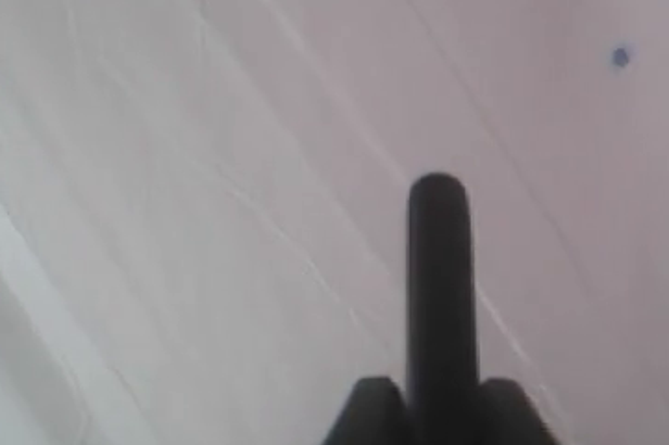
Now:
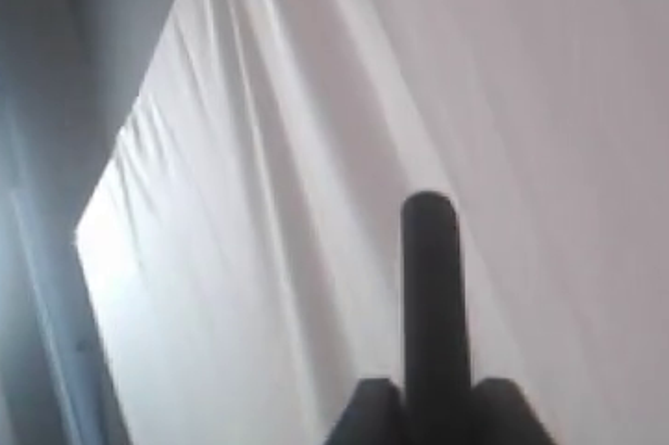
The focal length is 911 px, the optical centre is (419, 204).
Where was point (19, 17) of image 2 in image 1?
out of view
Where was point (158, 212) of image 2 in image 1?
out of view
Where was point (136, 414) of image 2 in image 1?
out of view
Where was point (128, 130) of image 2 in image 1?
out of view
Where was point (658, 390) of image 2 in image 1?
[202, 311]
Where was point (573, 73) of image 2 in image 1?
[57, 4]
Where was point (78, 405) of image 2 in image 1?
out of view
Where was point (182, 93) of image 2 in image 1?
out of view
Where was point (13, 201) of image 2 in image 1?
out of view
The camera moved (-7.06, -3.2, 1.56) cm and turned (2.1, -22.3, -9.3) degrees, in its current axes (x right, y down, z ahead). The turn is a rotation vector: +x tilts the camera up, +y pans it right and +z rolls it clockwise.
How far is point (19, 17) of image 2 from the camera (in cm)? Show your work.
Same point in image 1: out of view, so can't triangulate
Estimated depth ≈ 279.2 cm
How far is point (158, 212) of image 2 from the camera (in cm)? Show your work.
Same point in image 1: out of view, so can't triangulate
Estimated depth ≈ 154.3 cm
